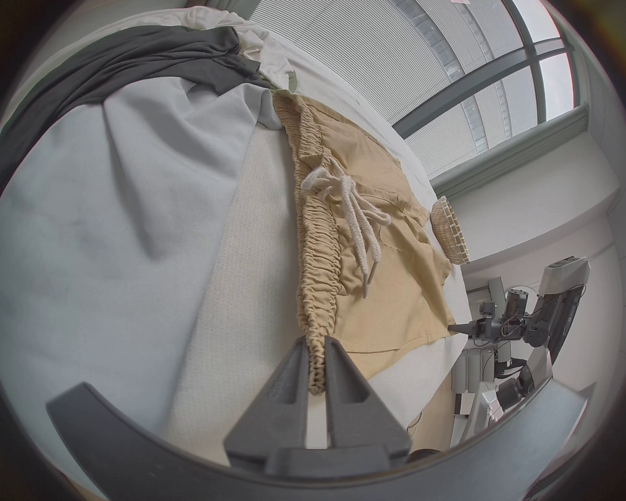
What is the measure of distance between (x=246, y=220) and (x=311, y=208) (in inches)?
2.01

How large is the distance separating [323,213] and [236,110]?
131mm

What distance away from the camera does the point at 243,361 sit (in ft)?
0.287

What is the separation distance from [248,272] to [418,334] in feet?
0.868

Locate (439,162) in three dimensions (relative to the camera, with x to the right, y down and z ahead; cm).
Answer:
(126.7, -88.1, 130.5)

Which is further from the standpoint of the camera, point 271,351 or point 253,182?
point 253,182

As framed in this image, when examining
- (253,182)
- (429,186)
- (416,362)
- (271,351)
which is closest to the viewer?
(271,351)

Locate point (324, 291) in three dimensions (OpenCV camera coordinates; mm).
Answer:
(7, 25, 101)

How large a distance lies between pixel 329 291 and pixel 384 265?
132 mm

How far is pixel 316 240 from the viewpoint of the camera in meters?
0.114

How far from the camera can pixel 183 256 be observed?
81 millimetres

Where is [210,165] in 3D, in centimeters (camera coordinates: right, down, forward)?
(-7.5, -6.3, 10.4)

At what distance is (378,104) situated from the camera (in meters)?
0.974

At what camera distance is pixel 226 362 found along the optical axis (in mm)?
81

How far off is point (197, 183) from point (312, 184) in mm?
85

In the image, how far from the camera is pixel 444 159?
1.263 meters

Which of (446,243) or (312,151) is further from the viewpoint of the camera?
(446,243)

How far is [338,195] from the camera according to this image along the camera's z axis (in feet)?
0.460

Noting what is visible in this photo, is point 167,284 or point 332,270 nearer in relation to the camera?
point 167,284

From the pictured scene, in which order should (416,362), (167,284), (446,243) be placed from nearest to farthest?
(167,284), (416,362), (446,243)

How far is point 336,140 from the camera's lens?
19.7cm

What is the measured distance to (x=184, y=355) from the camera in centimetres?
6.8

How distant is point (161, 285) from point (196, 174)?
2.94 inches
